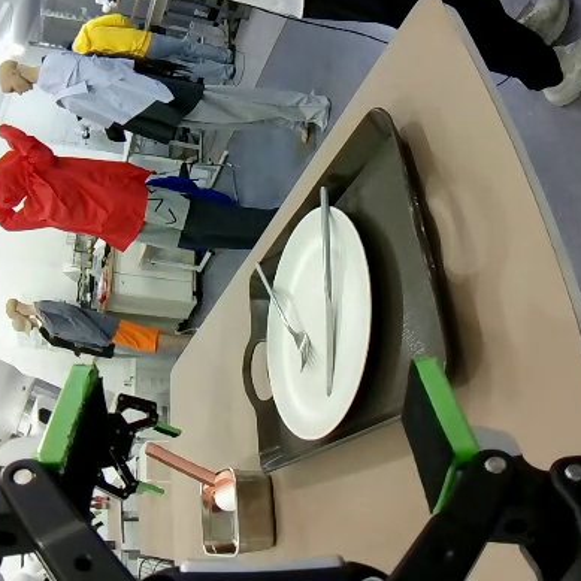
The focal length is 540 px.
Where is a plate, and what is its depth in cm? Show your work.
Pixel: (317, 329)
Endpoints: (319, 209), (319, 438)
Size in the image = 438 - 209 = 229 px
Physical size ≈ 25.4 cm
Distance from the camera = focal length × physical size / size in the image = 540 × 25.4 / 229 = 59.9 cm
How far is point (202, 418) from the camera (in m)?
1.024
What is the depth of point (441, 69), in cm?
46.8
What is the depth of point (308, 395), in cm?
58.9
